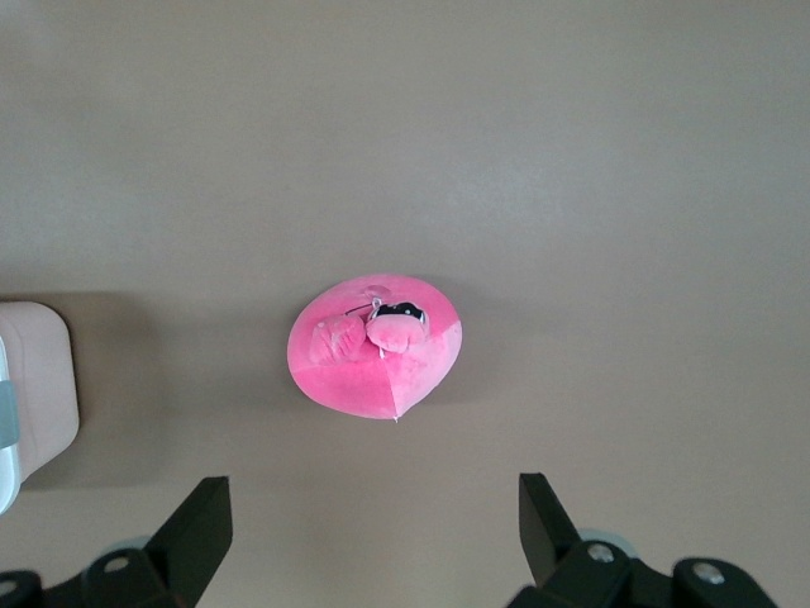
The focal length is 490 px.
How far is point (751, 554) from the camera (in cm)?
63.6
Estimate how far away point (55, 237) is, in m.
0.60
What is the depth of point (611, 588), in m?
0.10
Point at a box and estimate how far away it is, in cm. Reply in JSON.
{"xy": [37, 380], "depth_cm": 53.3}
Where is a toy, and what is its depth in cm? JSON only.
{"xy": [376, 345], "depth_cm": 44.9}
